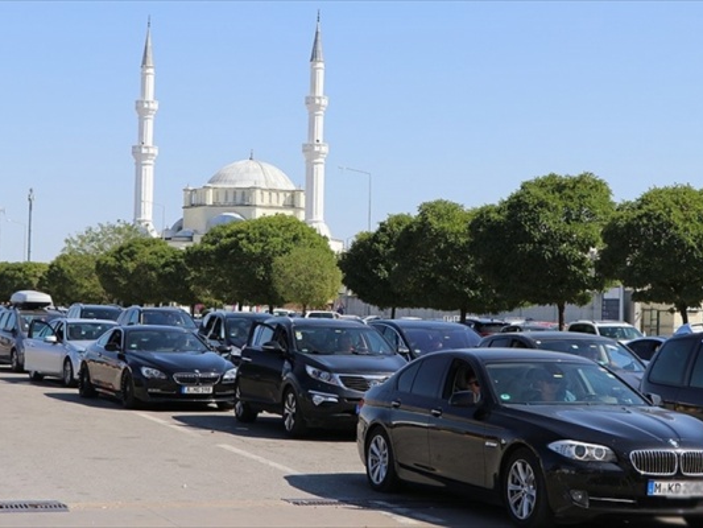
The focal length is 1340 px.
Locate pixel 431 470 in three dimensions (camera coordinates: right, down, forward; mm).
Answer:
(700, 1797, 11657)

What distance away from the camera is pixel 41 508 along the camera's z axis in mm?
11052

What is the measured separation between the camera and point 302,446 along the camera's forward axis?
1671 centimetres

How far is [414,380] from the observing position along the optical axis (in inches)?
488

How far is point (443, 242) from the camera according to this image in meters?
58.6

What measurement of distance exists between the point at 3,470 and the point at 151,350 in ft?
30.1

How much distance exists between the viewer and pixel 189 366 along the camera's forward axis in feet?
71.3

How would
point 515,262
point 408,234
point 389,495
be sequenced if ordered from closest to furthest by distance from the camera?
point 389,495 → point 515,262 → point 408,234

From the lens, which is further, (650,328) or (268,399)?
(650,328)

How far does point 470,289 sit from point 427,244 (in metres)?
2.87

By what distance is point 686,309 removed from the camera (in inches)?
1875

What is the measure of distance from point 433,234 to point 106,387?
36972 millimetres

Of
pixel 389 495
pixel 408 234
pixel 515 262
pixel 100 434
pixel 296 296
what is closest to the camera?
pixel 389 495

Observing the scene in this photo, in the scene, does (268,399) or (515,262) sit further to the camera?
(515,262)

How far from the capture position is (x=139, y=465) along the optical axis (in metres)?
14.3

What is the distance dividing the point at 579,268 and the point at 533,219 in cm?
245

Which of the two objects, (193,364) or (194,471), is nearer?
(194,471)

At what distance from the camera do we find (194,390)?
70.4ft

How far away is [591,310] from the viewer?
2841 inches

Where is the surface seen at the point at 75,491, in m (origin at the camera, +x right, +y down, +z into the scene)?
(-2.51, 2.07, 12.15)

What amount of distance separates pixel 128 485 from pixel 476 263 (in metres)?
40.0

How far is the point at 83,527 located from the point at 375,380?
7459 millimetres

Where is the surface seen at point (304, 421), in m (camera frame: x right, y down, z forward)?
(-0.61, 2.04, 17.30)
